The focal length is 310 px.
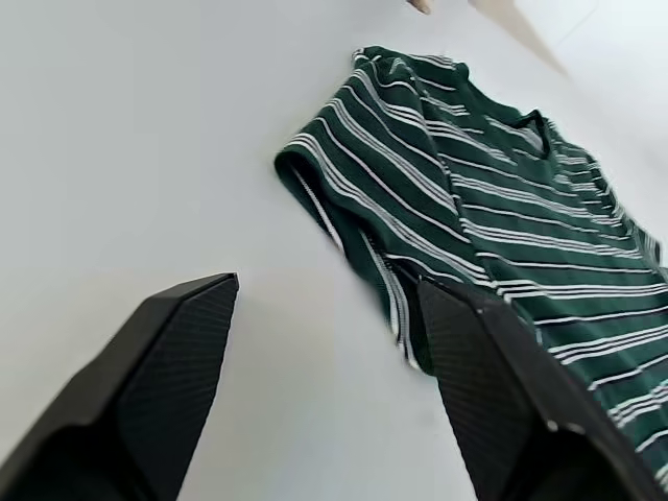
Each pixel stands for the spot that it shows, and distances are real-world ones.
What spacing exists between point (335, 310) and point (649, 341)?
247mm

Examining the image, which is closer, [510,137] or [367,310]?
[367,310]

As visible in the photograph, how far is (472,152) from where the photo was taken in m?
0.207

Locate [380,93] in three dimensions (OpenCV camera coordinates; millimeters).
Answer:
(24, -97, 176)

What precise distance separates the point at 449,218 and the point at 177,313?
128 millimetres

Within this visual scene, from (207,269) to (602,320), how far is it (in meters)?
0.229

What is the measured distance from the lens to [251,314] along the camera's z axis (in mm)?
94

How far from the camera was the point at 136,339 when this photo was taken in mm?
59

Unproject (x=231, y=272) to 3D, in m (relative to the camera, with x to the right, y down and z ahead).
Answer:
(-0.032, 0.002, 0.095)

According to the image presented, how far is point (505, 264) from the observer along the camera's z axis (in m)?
0.168

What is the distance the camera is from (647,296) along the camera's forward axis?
0.256m

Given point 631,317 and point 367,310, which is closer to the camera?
point 367,310

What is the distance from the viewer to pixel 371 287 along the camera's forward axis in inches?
4.79

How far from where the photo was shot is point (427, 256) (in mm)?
139

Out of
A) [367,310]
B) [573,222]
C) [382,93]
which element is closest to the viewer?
[367,310]

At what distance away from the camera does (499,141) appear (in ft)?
0.796

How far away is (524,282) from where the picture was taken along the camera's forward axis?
17.0cm

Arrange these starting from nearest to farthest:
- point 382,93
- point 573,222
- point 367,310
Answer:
point 367,310 < point 382,93 < point 573,222

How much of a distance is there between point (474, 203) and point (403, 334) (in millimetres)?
105

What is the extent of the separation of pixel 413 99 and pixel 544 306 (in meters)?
0.135

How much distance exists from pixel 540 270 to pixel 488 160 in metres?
0.082

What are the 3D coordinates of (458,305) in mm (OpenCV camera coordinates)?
(28, 8, 71)

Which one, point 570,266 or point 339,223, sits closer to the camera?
point 339,223
